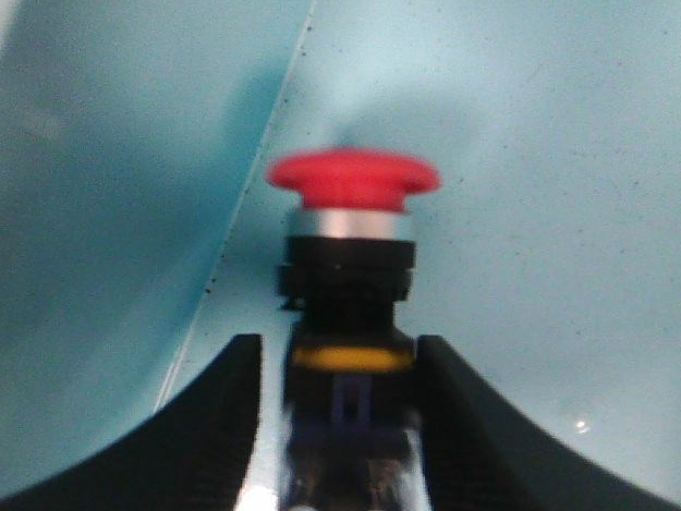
Guess how far the spot at pixel x=108, y=244 is from the lens. Report lengths in metres. No need to be exact. Return JSON.

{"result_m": 0.11}

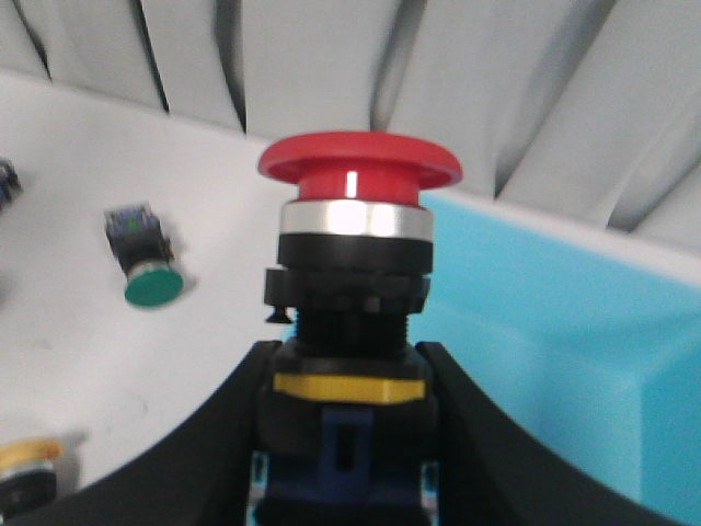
Guess how far the spot at pixel x=243, y=119 is from the lens. Report lengths in metres. No need to be exact. Return JSON.

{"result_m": 0.51}

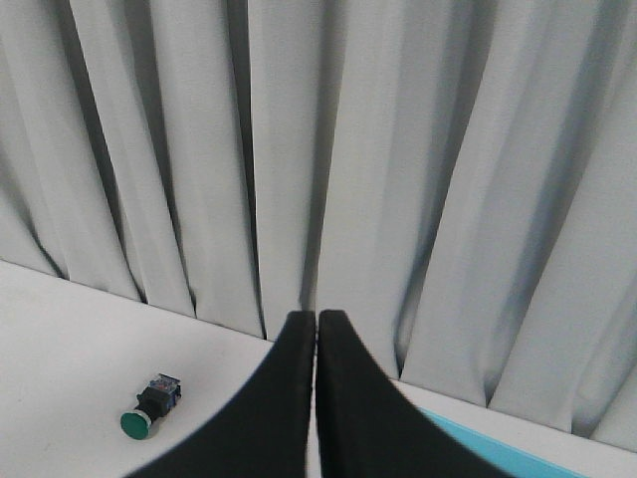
Guess how far the spot at pixel x=341, y=264 is from the lens. Report lengths in metres. No need to be exact. Return JSON.

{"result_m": 0.59}

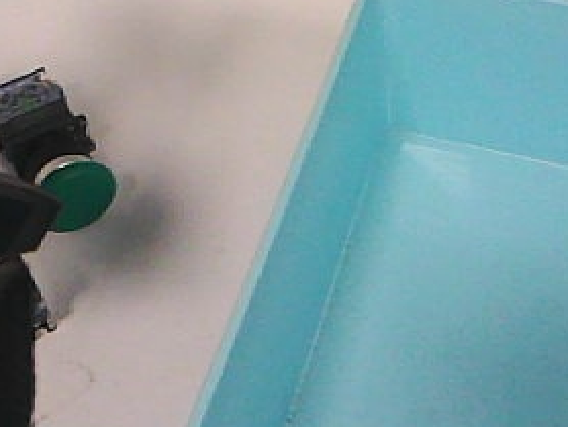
Guess how far the spot at pixel x=150, y=62 is from the lens. Report lengths in metres. No need to be exact. Return JSON.

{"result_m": 0.53}

